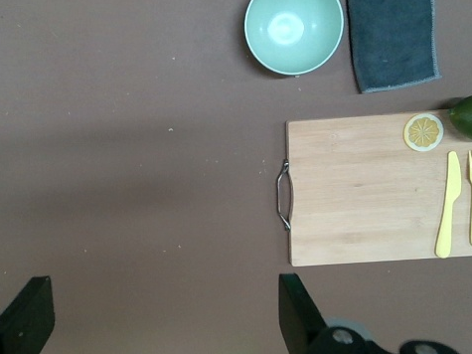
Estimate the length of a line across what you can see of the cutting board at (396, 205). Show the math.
True size ≈ 23.8 cm
Opposite edges: (391, 115), (400, 260)
Size in the image = √((400 - 391)² + (260 - 115)²) = 145 px
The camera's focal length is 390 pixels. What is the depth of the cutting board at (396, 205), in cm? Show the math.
Distance from the camera = focal length × true size / size in the image = 390 × 23.8 / 145 = 64.0 cm
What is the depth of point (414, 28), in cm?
56.4
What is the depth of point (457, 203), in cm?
60.1
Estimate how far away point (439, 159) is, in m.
0.589
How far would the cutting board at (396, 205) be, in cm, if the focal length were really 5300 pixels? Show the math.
Distance from the camera = focal length × true size / size in the image = 5300 × 23.8 / 145 = 869.9 cm
